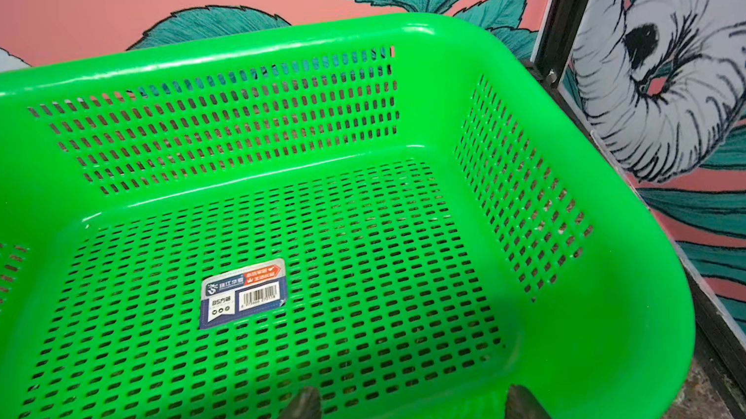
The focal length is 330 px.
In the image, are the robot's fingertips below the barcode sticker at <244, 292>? Yes.
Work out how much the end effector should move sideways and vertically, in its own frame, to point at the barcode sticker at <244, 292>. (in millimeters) The sideways and vertical offset from the gripper's axis to the barcode sticker at <244, 292> is 108 millimeters to the left and 51 millimeters down.
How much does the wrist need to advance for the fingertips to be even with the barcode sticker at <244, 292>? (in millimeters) Along the tool axis, the barcode sticker at <244, 292> sits beyond the tool tip by 107 millimeters.
